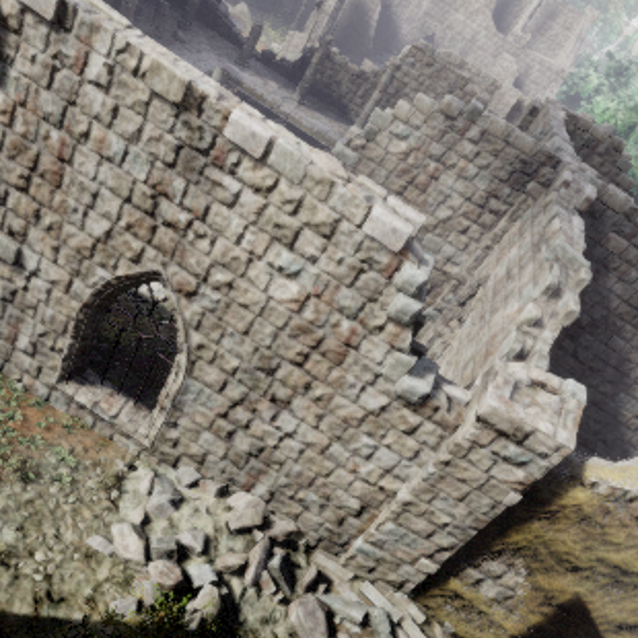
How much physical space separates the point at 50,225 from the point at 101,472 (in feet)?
14.1

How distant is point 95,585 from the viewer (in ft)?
30.9

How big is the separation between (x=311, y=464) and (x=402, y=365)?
256 cm

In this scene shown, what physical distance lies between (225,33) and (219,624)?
34.6 m

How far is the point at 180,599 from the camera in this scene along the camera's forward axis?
9874 millimetres

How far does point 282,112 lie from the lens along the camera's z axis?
32.7 m

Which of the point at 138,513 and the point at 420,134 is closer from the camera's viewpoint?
the point at 138,513

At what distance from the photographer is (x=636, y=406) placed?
19.6m

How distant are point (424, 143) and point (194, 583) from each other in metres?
12.8

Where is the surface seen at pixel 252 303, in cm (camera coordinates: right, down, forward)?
(-104, -19, 1001)

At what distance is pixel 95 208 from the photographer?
1002cm

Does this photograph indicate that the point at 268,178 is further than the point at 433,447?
No

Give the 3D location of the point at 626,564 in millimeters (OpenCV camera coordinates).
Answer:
(4732, 3844, 10106)

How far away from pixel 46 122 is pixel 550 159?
1234 centimetres

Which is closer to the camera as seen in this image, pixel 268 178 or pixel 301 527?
pixel 268 178

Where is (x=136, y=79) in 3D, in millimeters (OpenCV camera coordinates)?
(-2446, -3111, 9047)

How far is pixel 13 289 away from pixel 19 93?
10.5 ft

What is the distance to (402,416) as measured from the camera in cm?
1009

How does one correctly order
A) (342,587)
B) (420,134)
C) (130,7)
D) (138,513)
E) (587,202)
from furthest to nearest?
(130,7), (420,134), (587,202), (342,587), (138,513)

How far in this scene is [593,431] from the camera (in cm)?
2019

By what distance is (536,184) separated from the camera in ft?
56.7

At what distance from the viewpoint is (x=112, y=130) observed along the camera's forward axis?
943 centimetres

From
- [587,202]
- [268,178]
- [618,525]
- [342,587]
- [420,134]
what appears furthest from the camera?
[420,134]
